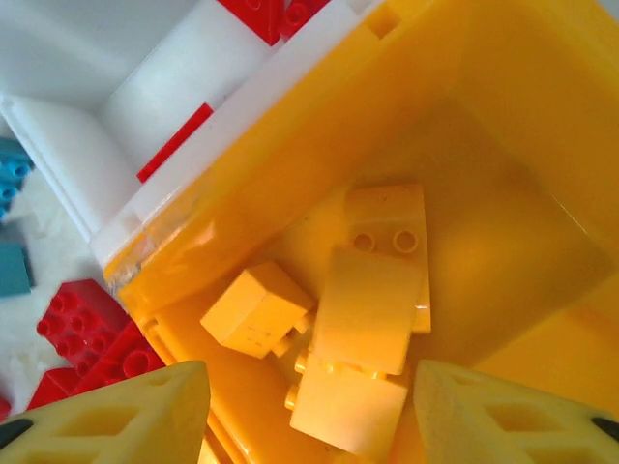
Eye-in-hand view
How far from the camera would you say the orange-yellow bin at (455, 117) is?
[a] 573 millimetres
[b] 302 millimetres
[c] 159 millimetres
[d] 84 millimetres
c
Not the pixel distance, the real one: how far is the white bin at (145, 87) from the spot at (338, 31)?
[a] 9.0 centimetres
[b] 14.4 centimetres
b
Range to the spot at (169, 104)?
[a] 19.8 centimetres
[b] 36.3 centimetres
a
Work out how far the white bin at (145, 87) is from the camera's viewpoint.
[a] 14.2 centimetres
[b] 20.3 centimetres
b
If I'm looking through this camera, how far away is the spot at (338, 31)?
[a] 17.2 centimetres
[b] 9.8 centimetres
b
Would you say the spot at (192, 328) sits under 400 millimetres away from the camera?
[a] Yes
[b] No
a
